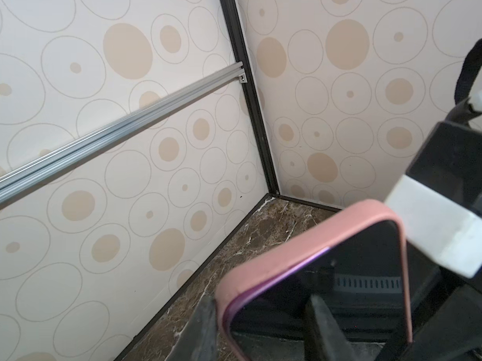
to get to the pink silicone case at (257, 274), which way does the gripper go and how far on each axis 0.0 cm to the left / 1.8 cm up / 0.0 cm back
to get to the phone, which way does the gripper go and how far on each axis 2.8 cm to the right / 1.9 cm up / 0.4 cm forward
